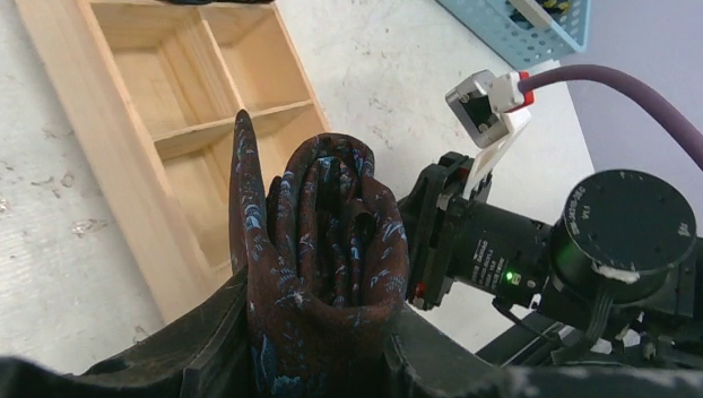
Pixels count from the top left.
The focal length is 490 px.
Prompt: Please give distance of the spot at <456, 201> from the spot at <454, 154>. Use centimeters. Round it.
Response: 7 cm

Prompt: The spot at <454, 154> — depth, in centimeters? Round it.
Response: 36 cm

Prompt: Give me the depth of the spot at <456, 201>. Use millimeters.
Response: 298 mm

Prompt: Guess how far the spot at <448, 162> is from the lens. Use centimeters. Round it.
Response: 34 cm

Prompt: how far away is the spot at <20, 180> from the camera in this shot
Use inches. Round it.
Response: 11 in

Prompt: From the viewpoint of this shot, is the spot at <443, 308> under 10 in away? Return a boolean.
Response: False

